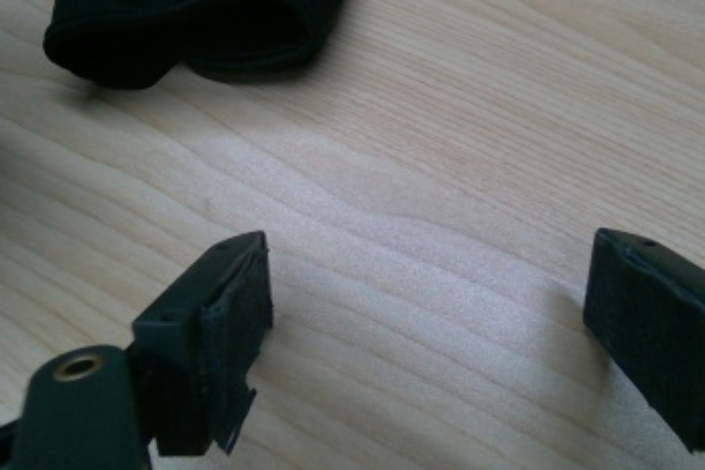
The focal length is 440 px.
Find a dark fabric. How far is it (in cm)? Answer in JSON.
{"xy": [129, 27], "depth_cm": 12.5}
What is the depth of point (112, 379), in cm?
5.2
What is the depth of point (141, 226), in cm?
11.8
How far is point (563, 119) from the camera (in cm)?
13.8
